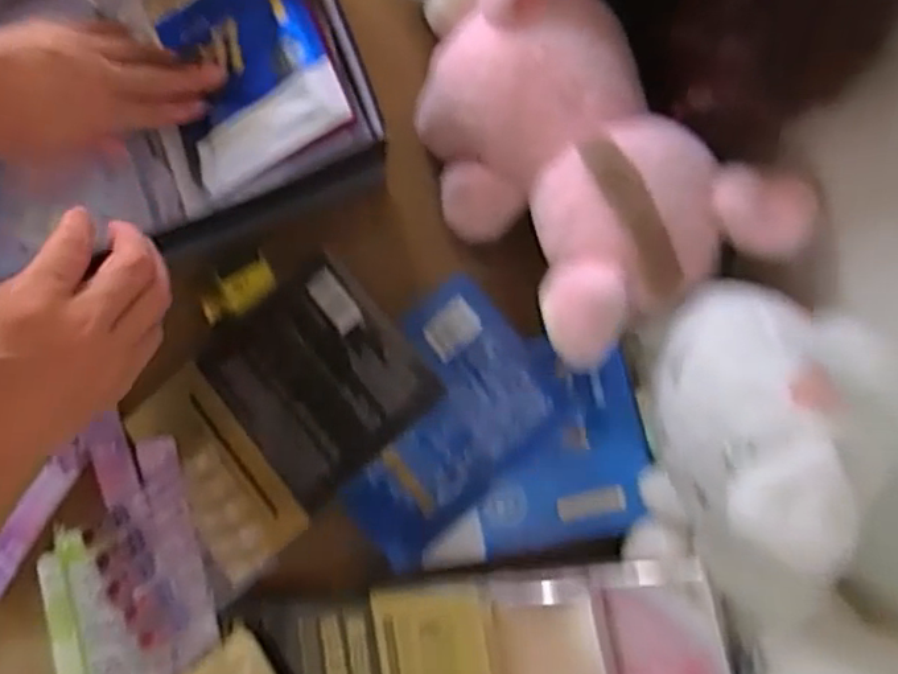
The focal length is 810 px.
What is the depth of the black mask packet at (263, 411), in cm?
51.7
